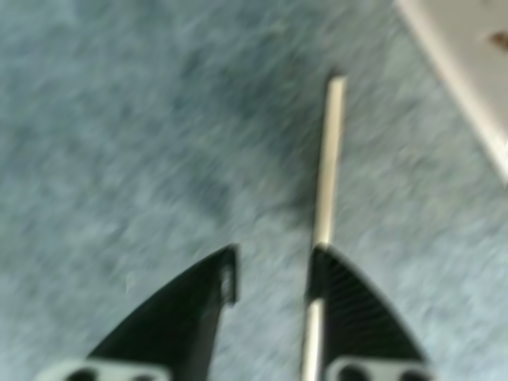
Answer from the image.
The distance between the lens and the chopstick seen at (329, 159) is 12.4 cm.
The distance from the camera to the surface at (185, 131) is 12.3 cm.
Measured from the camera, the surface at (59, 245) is 13.5 cm away.
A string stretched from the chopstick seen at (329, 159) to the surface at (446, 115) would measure 4.2 cm.
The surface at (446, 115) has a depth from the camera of 12.2 cm.
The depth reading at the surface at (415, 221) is 13.3 cm.
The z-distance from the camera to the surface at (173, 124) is 12.3 cm.
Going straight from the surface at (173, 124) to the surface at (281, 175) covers 4.1 cm.
